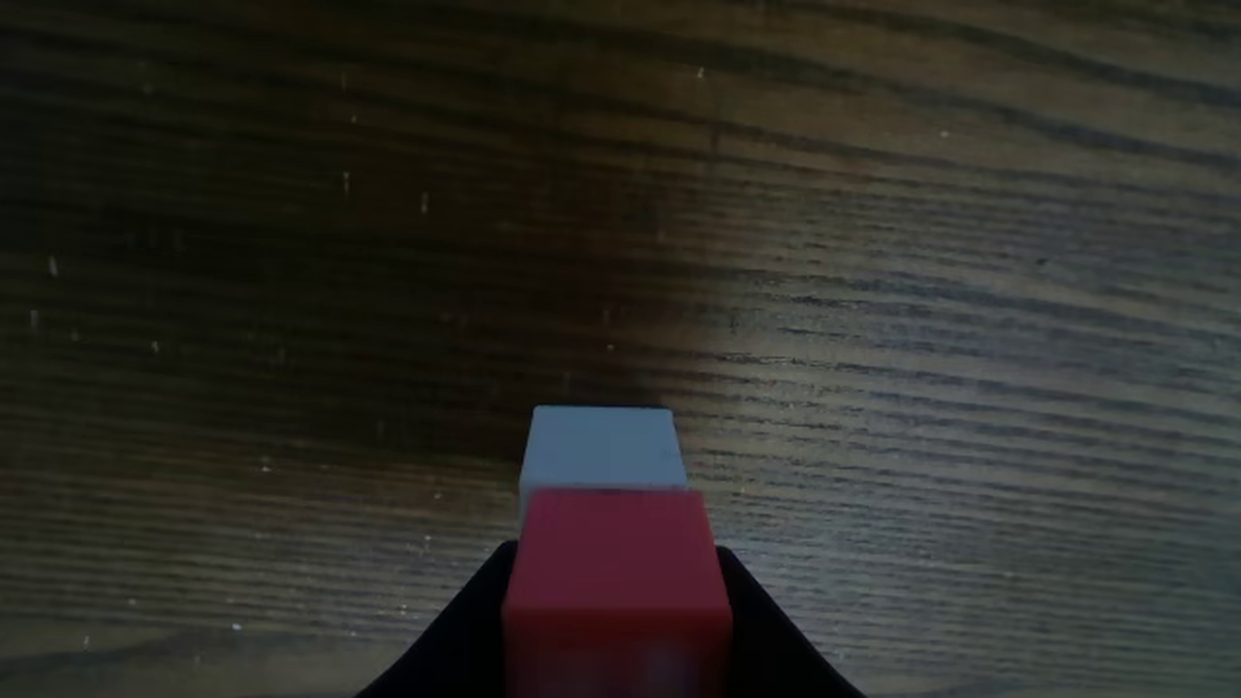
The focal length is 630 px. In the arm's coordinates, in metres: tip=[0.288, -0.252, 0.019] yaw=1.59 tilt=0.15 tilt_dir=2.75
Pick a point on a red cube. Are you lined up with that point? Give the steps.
Red cube: at (619, 602)
Going straight down, the gripper lands at: (604, 482)
Offset right in the image ~ 0.000 m
Offset up in the image ~ 0.015 m (as if seen from straight overhead; perspective puts the point's pixel below the landing spot)
Image right, in the arm's axes = (cos(yaw), sin(yaw)) = (cos(1.59), sin(1.59)) = (-0.019, 1.000)
Image up, in the arm's axes = (-sin(yaw), cos(yaw)) = (-1.000, -0.019)
Move = offset right * image right + offset up * image up = 0.000 * (-0.019, 1.000) + 0.015 * (-1.000, -0.019) = (-0.015, 0.000) m
Target = tip + move = (0.288, -0.252) + (-0.015, 0.000) = (0.273, -0.252) m
Length of the move = sqrt((-0.015)**2 + 0.000**2) = 0.015 m
Lined up (within 0.02 m)? 0.015 < 0.02, so yes
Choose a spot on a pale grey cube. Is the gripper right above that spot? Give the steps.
Pale grey cube: at (604, 450)
Going straight down, the gripper lands at: (604, 482)
Offset right in the image ~ -0.001 m
Offset up in the image ~ 0.017 m
Image right, in the arm's axes = (cos(yaw), sin(yaw)) = (cos(1.59), sin(1.59)) = (-0.019, 1.000)
Image up, in the arm's axes = (-sin(yaw), cos(yaw)) = (-1.000, -0.019)
Move = offset right * image right + offset up * image up = -0.001 * (-0.019, 1.000) + 0.017 * (-1.000, -0.019) = (-0.017, -0.001) m
Target = tip + move = (0.288, -0.252) + (-0.017, -0.001) = (0.271, -0.253) m
Length of the move = sqrt((-0.017)**2 + (-0.001)**2) = 0.017 m
Lined up (within 0.02 m)? 0.017 < 0.02, so yes
